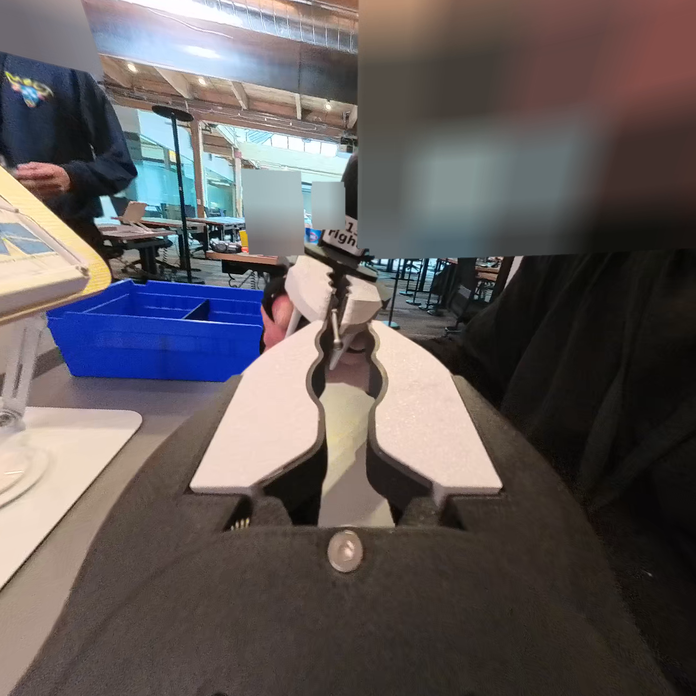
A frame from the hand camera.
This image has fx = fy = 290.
the point at x=114, y=134 distance to camera (centimetres): 110.0
camera range gap the point at x=662, y=534 over the point at x=95, y=646 (centimetres): 15.0
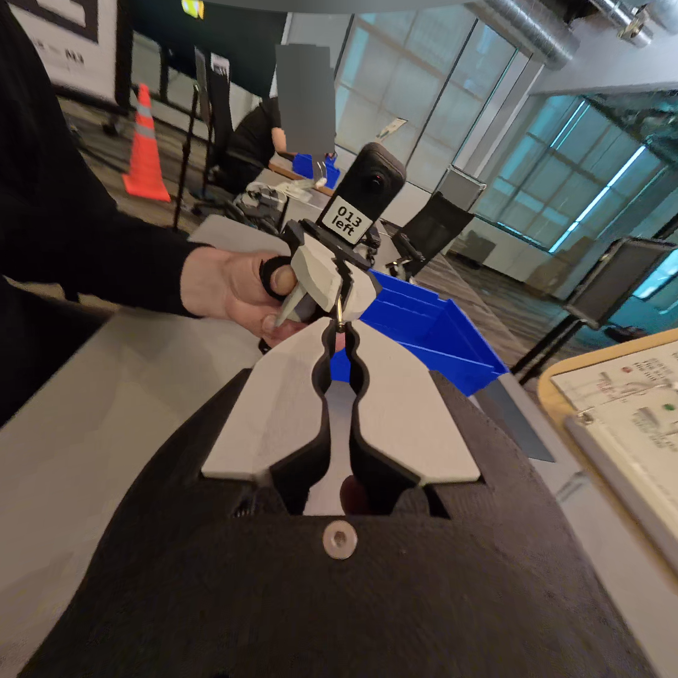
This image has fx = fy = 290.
the grey table at x=91, y=386 distance to camera (centimetres): 26.9
camera range gap the orange cone at x=144, y=146 over the point at x=392, y=361 (centimetres): 204.1
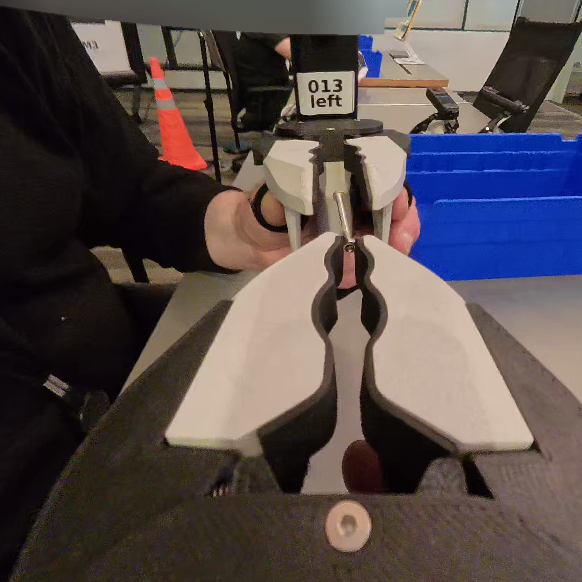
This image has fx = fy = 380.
the thin silver screw at x=342, y=216 distance to camera (centimetres): 17.6
camera range gap the point at x=551, y=44 over the point at x=317, y=550 (centimetres): 95.1
